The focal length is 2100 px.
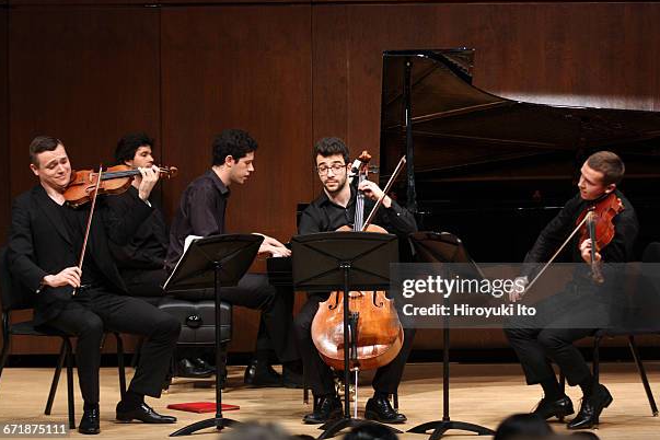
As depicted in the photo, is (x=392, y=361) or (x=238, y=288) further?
(x=238, y=288)

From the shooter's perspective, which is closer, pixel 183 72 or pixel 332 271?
pixel 332 271

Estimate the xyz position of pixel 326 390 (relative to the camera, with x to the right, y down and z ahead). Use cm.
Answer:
(-1, 74, 912)

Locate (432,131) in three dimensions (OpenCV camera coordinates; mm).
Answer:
(554, -475, 11297)

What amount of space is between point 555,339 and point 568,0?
4.45m

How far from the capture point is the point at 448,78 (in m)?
11.0

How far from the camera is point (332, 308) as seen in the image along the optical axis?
8.81m

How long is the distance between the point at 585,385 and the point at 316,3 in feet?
15.2

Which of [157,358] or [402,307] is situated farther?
[402,307]

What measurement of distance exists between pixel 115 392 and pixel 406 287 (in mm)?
1629

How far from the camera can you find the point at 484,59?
507 inches

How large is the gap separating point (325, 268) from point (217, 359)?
2.55ft

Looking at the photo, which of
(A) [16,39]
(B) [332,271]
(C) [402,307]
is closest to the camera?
(B) [332,271]

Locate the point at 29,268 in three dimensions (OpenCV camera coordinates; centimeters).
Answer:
(-123, 20, 858)

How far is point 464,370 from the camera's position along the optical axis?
12.5 metres

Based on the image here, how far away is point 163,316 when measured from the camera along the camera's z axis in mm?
9015

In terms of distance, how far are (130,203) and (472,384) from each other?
2.87 meters

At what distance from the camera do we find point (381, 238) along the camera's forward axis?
801cm

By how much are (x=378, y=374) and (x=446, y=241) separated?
131 cm

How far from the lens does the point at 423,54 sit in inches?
417

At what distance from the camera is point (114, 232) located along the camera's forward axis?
9234 millimetres

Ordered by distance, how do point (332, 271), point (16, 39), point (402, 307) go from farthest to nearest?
point (16, 39) → point (402, 307) → point (332, 271)

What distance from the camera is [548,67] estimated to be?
12.9 metres
